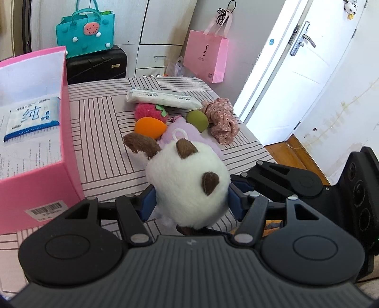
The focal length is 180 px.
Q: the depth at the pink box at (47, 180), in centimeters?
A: 10.2cm
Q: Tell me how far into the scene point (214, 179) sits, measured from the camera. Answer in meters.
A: 0.126m
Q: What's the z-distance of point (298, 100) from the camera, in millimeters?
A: 1076mm
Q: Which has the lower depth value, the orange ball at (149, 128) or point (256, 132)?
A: the orange ball at (149, 128)
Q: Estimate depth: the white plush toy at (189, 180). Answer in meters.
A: 0.128m
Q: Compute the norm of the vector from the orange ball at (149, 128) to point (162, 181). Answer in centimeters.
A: 14.3cm
